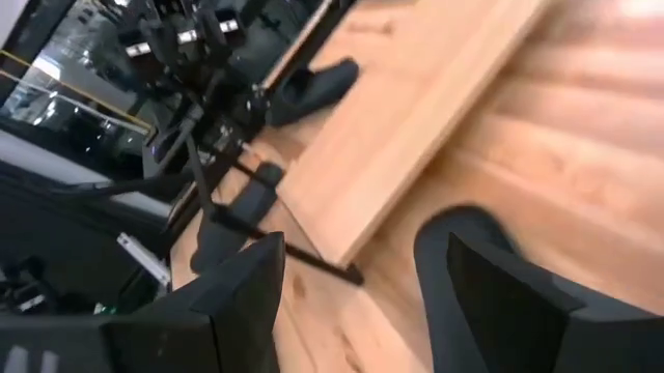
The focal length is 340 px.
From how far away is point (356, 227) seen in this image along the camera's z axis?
0.34 m

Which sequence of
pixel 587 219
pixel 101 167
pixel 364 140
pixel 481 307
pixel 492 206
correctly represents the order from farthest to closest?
1. pixel 101 167
2. pixel 364 140
3. pixel 492 206
4. pixel 587 219
5. pixel 481 307

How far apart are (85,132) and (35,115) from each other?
34.5 cm

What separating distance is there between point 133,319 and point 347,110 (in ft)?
1.47

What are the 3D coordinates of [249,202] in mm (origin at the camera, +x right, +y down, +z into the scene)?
(-149, 28, 565)

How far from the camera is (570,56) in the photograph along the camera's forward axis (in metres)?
0.32

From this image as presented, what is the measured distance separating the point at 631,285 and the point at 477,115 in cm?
20.8

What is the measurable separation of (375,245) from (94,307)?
0.79m

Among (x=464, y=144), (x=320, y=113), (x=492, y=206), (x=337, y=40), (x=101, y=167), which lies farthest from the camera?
(x=101, y=167)

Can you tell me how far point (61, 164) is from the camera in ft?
9.51

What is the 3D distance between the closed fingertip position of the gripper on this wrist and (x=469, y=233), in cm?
18.0

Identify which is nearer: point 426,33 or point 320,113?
point 426,33

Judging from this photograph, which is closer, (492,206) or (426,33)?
(492,206)

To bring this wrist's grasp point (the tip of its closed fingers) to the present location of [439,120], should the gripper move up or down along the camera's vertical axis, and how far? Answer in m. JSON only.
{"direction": "up", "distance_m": 0.084}

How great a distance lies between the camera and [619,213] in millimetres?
232

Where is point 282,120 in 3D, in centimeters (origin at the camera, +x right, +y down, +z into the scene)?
(-10.9, -12.9, 66.3)

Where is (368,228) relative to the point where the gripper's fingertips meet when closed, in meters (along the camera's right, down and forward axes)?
(0.020, 0.023, 0.223)

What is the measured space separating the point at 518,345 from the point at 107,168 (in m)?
3.85

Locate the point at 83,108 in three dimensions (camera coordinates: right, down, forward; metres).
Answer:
(-2.179, -0.667, 2.844)

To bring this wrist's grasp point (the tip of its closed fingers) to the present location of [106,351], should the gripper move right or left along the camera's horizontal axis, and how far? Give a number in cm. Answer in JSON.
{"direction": "left", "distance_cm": 3.5}

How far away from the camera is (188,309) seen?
0.191 ft

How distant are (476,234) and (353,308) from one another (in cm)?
15.6

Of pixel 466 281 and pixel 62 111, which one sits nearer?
pixel 466 281

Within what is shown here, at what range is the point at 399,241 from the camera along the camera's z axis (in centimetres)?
34.9

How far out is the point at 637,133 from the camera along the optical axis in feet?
0.82

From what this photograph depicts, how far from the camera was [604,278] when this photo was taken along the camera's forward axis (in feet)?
0.73

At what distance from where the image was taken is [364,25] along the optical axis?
66.4 cm
